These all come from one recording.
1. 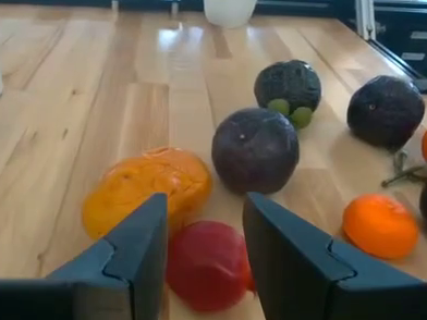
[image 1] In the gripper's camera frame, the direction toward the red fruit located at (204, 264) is down.
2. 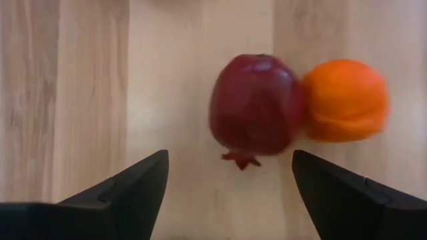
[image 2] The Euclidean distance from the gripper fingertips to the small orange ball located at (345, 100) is 6 cm.
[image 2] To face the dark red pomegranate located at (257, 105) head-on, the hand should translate 1 cm right and 3 cm up.
